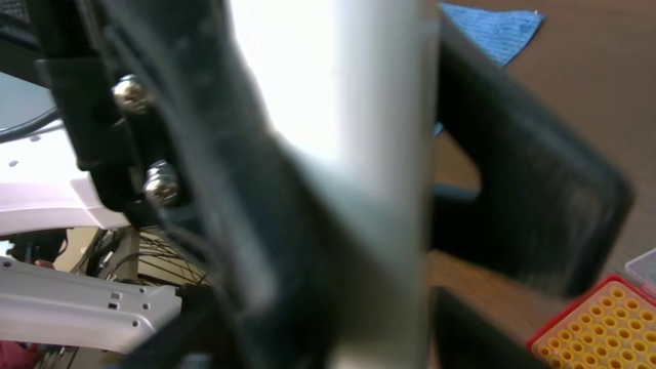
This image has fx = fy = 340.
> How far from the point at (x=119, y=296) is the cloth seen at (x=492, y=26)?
58.9 cm
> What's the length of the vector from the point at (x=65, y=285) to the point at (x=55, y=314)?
2.4 cm
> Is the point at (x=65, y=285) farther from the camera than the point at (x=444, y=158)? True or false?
false
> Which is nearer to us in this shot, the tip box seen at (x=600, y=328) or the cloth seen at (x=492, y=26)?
the tip box
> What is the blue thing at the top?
It is a piece of blue cloth.
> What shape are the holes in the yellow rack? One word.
Round
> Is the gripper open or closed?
Closed around a white object
